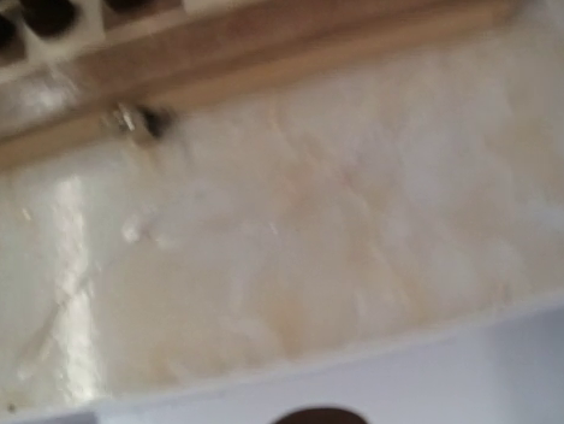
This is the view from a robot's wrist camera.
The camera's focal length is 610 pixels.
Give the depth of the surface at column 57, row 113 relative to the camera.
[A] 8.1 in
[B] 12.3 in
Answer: [A]
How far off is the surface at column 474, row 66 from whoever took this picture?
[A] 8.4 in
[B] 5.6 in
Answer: [A]
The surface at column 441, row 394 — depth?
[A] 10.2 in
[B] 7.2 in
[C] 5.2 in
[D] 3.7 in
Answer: [B]
